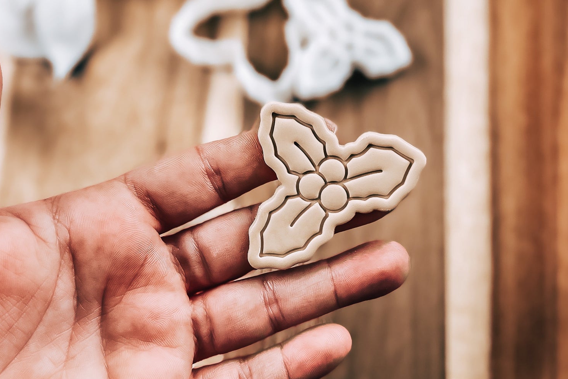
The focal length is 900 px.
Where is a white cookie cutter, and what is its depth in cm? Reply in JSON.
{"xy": [306, 35], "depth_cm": 31.6}
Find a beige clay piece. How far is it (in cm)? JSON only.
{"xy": [322, 183], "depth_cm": 25.8}
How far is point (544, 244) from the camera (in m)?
0.30
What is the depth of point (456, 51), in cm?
32.0
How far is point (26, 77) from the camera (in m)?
0.33
